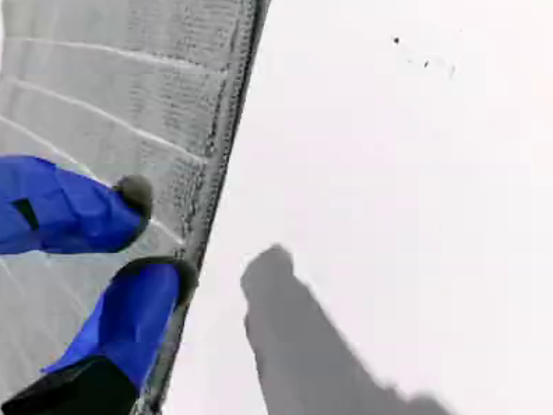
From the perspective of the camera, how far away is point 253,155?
160mm

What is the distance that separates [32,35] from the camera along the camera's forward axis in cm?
35.3

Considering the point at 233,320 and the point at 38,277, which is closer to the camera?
the point at 233,320

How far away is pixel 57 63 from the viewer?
0.303 meters

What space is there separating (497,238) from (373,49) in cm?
4.8

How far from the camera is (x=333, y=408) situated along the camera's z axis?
4.99 inches

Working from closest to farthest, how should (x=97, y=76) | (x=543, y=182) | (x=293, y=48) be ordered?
(x=543, y=182)
(x=293, y=48)
(x=97, y=76)

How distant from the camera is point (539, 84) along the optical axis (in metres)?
0.101

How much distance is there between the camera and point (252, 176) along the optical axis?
15.9 cm

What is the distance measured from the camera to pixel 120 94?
0.764 feet

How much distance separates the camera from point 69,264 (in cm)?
25.0

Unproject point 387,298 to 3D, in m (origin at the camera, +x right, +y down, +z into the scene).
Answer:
(0.020, 0.017, 0.119)

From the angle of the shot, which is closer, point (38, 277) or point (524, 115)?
point (524, 115)

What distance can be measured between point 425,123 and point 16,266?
251mm

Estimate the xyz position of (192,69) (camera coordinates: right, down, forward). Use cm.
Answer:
(-2.5, -4.1, 18.6)

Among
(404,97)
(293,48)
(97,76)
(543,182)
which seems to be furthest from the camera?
(97,76)

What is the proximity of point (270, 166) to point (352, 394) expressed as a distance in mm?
57

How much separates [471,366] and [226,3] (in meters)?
0.116

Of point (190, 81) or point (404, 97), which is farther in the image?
point (190, 81)

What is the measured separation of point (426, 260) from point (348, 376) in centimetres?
2.9

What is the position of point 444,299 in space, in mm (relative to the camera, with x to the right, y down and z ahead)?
(28, 16, 109)

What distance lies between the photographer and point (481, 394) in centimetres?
10.2

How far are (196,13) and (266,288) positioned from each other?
3.55 inches
